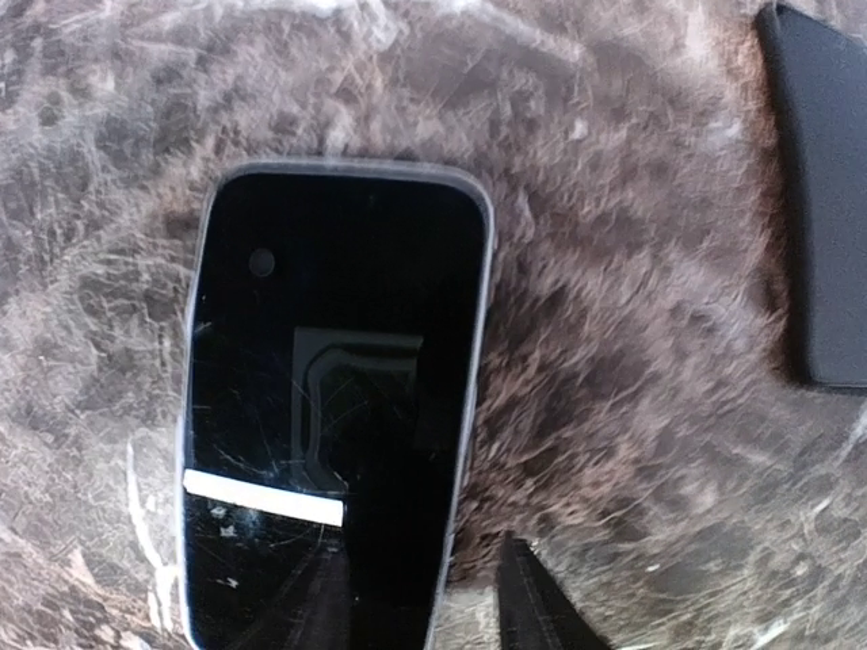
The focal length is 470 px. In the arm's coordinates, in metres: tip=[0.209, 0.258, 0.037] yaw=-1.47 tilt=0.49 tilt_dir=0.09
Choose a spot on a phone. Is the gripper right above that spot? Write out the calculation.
Phone: at (339, 297)
Where the gripper would land: (422, 519)
Gap right in the picture ≈ -0.021 m
Gap up in the picture ≈ 0.060 m
Picture right, in the arm's axes = (cos(yaw), sin(yaw)) = (cos(-1.47), sin(-1.47)) = (0.101, -0.995)
Picture up, in the arm's axes = (-sin(yaw), cos(yaw)) = (0.995, 0.101)
Move = gap right * picture right + gap up * picture up = -0.021 * (0.101, -0.995) + 0.060 * (0.995, 0.101) = (0.058, 0.027) m
Goal = tip + move = (0.209, 0.258) + (0.058, 0.027) = (0.267, 0.285) m
Length of the move = sqrt(0.058^2 + 0.027^2) = 0.064 m
Lined up (within 0.02 m)? 0.064 >= 0.02, so no
